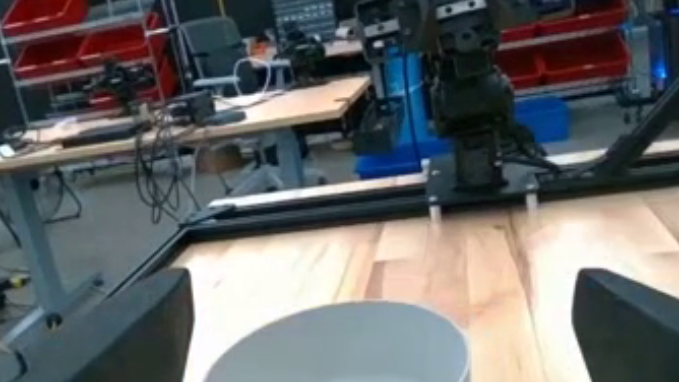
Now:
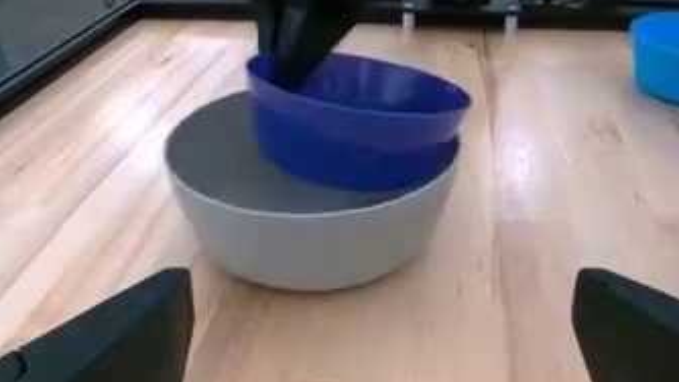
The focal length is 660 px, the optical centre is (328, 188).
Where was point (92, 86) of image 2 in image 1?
hidden
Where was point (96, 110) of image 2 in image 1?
hidden
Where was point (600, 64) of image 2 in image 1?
[623, 226]
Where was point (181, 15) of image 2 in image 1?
[226, 235]
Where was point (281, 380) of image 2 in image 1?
out of view
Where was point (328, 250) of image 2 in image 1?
out of view
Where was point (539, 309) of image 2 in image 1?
out of view
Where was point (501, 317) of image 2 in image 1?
out of view
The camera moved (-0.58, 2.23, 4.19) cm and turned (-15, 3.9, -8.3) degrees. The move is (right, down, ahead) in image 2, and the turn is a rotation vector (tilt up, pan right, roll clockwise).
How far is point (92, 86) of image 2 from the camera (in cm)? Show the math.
In image 1: hidden, so can't triangulate
Estimated depth ~ 58.3 cm
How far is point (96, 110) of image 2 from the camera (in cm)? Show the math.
In image 1: hidden, so can't triangulate
Estimated depth ~ 53.9 cm
